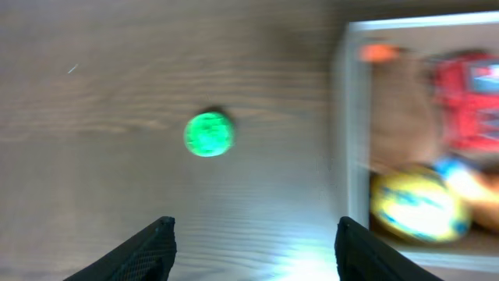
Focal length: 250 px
How far away from the fingertips is the yellow blue-lettered ball at (418, 209)?
Answer: 0.175 m
How far away from the fingertips is the red toy car at (466, 72)?
Answer: 0.260 m
